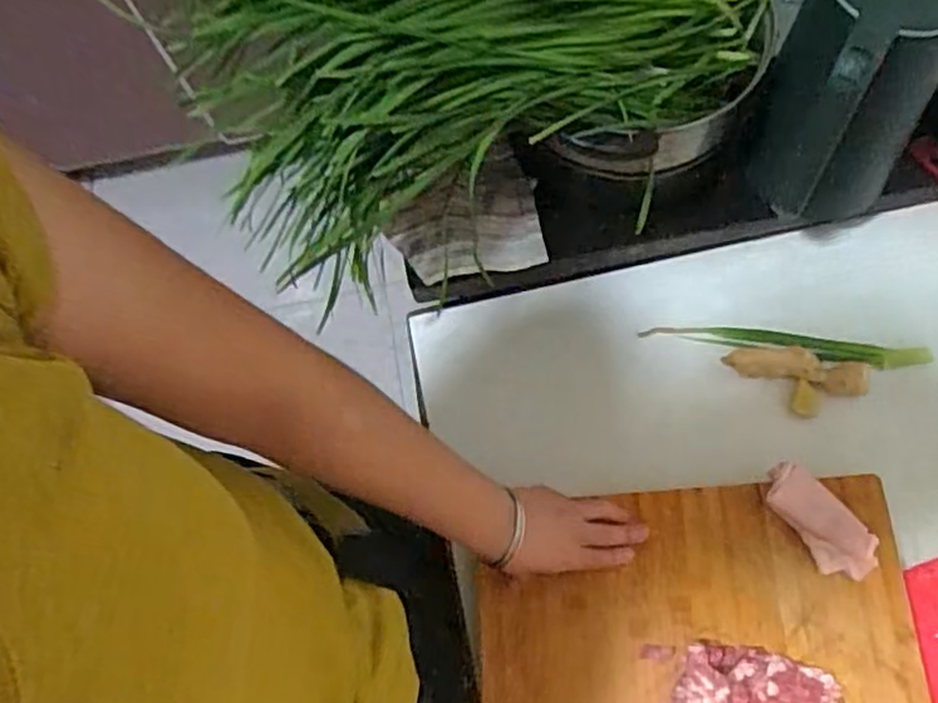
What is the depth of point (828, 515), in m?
0.640
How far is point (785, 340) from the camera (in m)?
0.738
